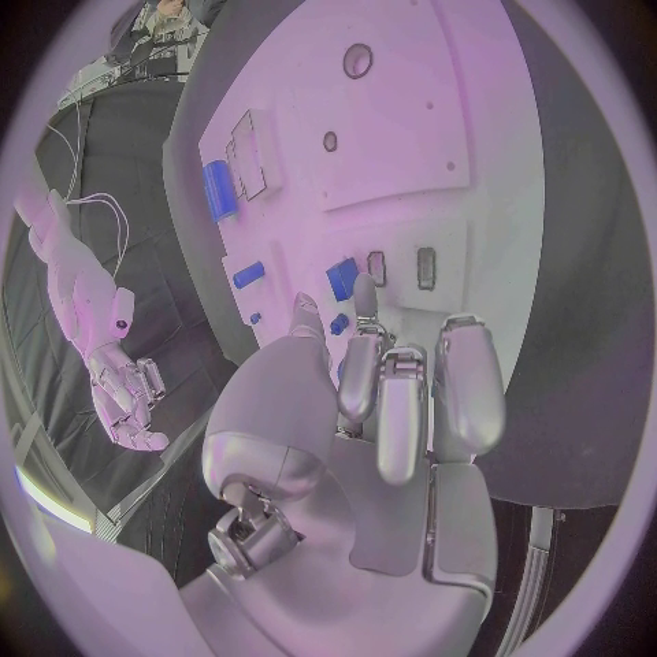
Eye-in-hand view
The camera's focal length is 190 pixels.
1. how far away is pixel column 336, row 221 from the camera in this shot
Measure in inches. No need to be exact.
About 6 in.
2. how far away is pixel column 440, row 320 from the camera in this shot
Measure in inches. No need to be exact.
About 5 in.
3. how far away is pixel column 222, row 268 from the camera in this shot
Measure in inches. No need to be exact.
About 13 in.
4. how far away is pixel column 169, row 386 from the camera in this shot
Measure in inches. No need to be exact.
About 34 in.
